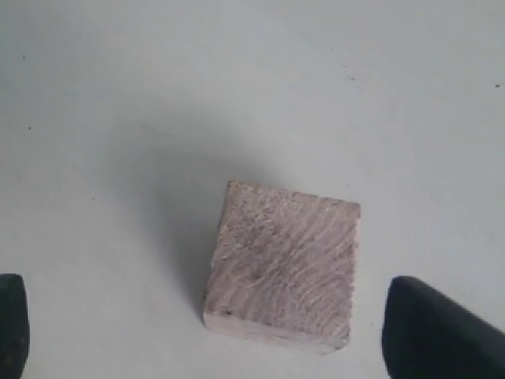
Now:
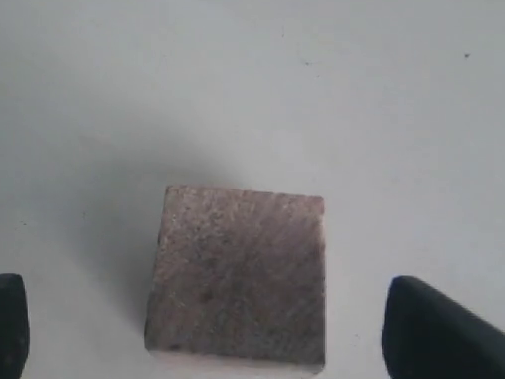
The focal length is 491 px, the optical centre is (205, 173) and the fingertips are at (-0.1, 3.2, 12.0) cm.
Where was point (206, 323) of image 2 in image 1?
[254, 297]
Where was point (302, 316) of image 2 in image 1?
[334, 300]
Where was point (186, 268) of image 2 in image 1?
[241, 251]
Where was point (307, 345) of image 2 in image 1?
[337, 323]
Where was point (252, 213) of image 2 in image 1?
[299, 212]
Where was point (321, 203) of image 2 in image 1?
[358, 209]
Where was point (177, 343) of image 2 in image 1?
[230, 310]
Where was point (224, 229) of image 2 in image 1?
[274, 222]
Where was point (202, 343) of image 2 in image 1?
[250, 312]
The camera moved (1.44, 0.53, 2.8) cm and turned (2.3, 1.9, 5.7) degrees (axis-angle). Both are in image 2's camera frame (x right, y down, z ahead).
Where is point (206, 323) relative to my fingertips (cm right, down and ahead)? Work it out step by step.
Match in image 1: (254, 297)
Lens distortion: small
With the camera's turn undone = (254, 297) rotated by (-2.3, -1.9, -5.7) degrees = (251, 313)
Parallax in x = 251 - 206 = 45 px
Pixels from centre = 251 - 205 = 46 px
Depth = (focal length * move right - pixels from centre * move ahead) / parallax = (491 * 1.44 - 46 * 2.8) / 45 = (707.04 - 128.8) / 45 = 578.24 / 45 = 12.8 cm
Right of the camera = (x - centre x) * depth / focal length = (206 - 205) * 12.8 / 491 = 0.0 cm
Down from the camera = (y - centre y) * depth / focal length = (323 - 173) * 12.8 / 491 = 3.9 cm
From the fingertips = (right, down, depth) - fingertips = (0.0, 3.9, 12.8) - (-0.1, 3.2, 12.0) = (0.1, 0.7, 0.8) cm
Is that point where the fingertips would close? yes
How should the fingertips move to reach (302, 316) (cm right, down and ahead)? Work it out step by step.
Match in image 1: (334, 300)
Lens distortion: small
With the camera's turn undone = (334, 300) rotated by (-2.3, -1.9, -5.7) degrees = (331, 307)
Parallax in x = 331 - 302 = 29 px
Pixels from centre = 331 - 205 = 126 px
Depth = (focal length * move right - pixels from centre * move ahead) / parallax = (491 * 1.44 - 126 * 2.8) / 29 = (707.04 - 352.8) / 29 = 354.24 / 29 = 12.2 cm
Right of the camera = (x - centre x) * depth / focal length = (302 - 205) * 12.2 / 491 = 2.4 cm
Down from the camera = (y - centre y) * depth / focal length = (316 - 173) * 12.2 / 491 = 3.6 cm
From the fingertips = (right, down, depth) - fingertips = (2.4, 3.6, 12.2) - (-0.1, 3.2, 12.0) = (2.5, 0.4, 0.2) cm
Is that point where the fingertips would close? maybe
